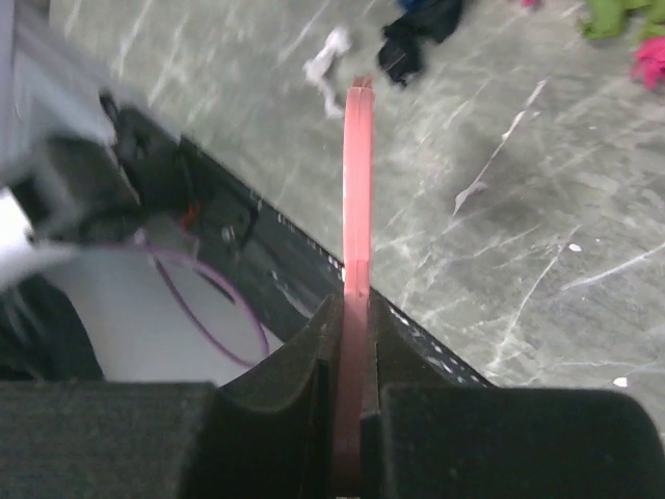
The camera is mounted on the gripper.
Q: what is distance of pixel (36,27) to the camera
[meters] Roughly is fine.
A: 0.55
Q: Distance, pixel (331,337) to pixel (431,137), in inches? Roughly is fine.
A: 10
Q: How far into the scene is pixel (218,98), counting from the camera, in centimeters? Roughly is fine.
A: 44
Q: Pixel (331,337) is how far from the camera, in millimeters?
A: 105
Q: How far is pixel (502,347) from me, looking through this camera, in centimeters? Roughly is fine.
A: 35
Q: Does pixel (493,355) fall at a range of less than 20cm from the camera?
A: no
